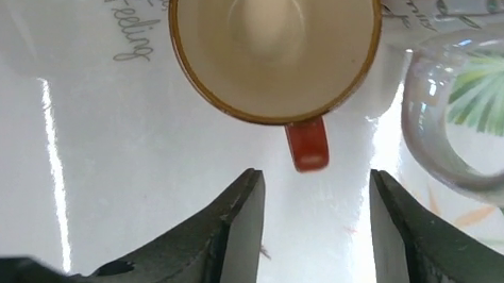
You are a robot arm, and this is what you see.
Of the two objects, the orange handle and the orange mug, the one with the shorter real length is the orange handle.
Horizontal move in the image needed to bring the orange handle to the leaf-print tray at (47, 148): left.
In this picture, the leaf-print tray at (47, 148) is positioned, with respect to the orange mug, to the left.
